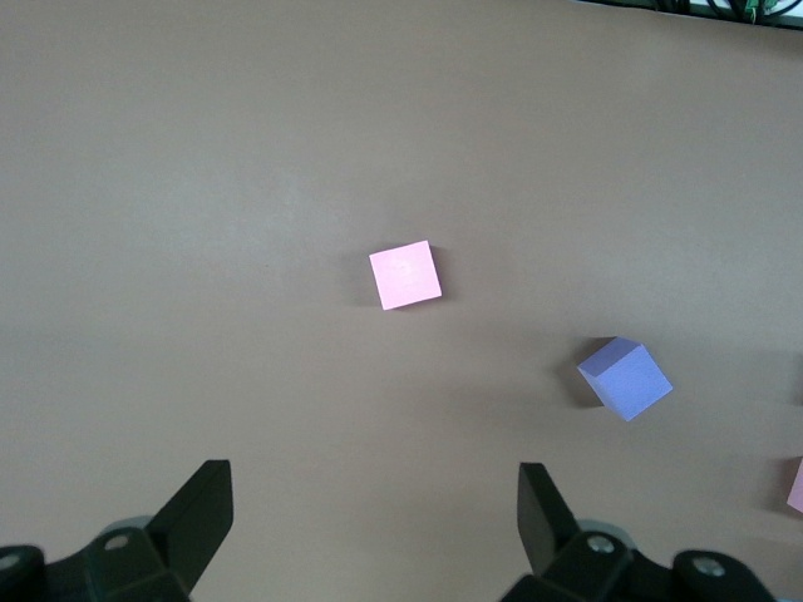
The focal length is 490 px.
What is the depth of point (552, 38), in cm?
55.1
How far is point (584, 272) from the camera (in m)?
0.568
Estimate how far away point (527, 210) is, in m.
0.564
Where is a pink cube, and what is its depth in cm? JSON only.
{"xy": [405, 275], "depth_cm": 50.9}
